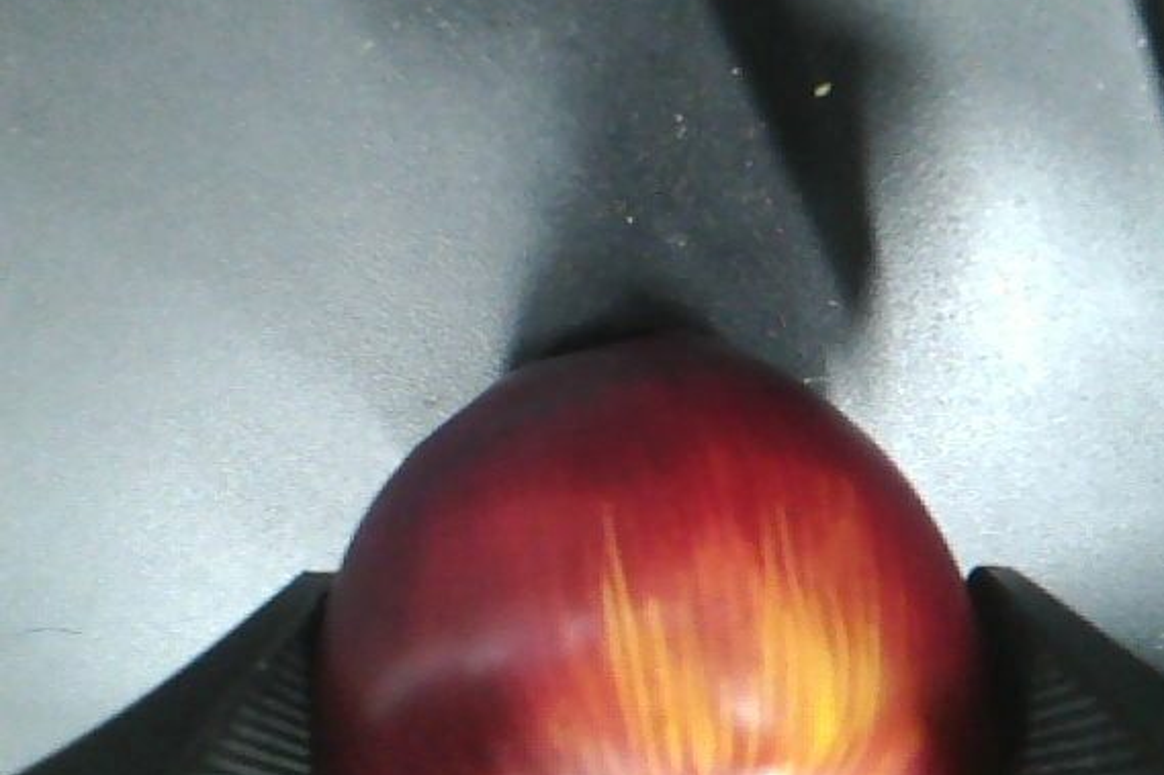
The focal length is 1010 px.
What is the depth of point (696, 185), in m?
0.131
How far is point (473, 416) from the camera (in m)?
0.108
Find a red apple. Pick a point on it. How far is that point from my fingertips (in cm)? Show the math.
Where the fingertips would meet: pixel (658, 643), depth ≈ 12.0 cm
Red apple: pixel (651, 669), depth ≈ 8.2 cm
Ahead = object depth - fingertip depth = 8.2 - 12.0 = -3.8 cm
Right of the fingertips ≈ -0.1 cm
Down from the fingertips ≈ -0.7 cm
Distance = √(ahead² + right² + down²) = √((-3.8)² + (-0.1)² + (-0.7)²) = 3.9 cm
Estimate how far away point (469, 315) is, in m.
0.139
